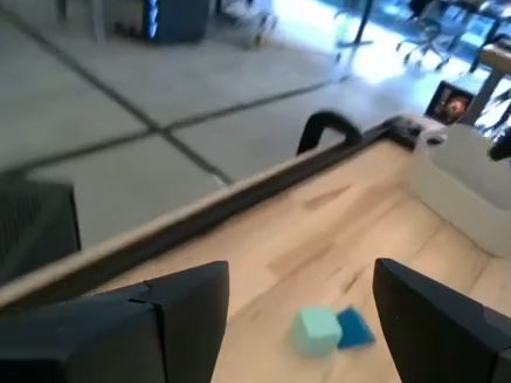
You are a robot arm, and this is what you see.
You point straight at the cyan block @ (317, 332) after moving thirty-two millimetres to the right and one hundred forty-three millimetres down.
